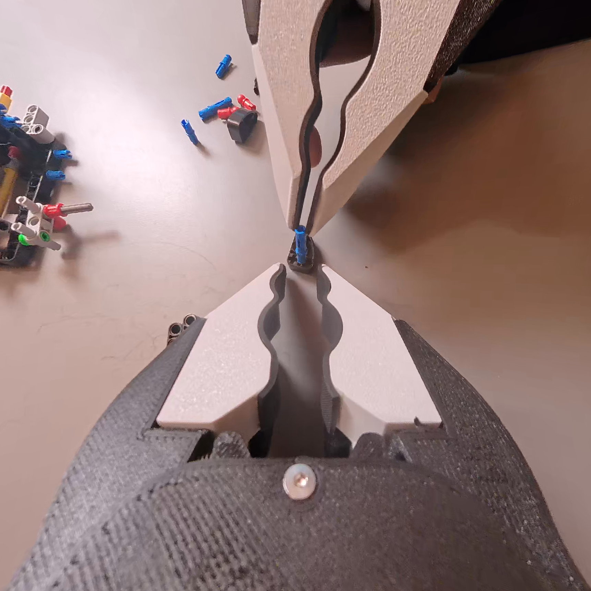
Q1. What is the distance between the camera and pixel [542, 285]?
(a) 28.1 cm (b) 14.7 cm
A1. b

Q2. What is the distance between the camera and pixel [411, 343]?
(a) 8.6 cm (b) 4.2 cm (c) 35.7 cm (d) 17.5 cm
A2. a

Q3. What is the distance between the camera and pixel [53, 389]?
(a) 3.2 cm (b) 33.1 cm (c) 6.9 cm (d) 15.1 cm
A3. d

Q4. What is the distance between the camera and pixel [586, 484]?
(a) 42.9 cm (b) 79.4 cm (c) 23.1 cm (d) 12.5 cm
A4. d

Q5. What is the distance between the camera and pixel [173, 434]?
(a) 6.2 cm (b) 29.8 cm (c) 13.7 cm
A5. a

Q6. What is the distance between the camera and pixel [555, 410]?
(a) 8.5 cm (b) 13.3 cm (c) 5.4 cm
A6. b

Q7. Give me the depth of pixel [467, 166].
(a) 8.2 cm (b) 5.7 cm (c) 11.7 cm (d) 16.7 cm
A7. d

